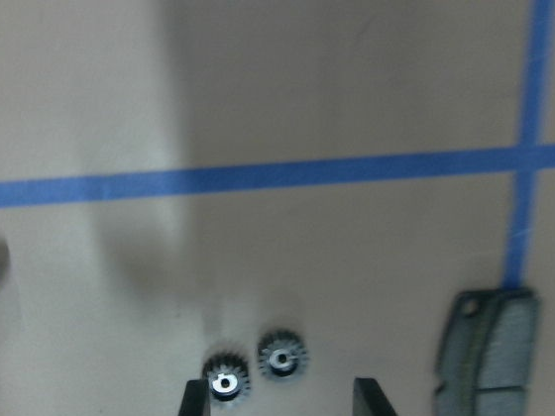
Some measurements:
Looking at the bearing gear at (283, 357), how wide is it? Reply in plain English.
The physical width of the bearing gear at (283, 357) comes out to 2.3 cm.
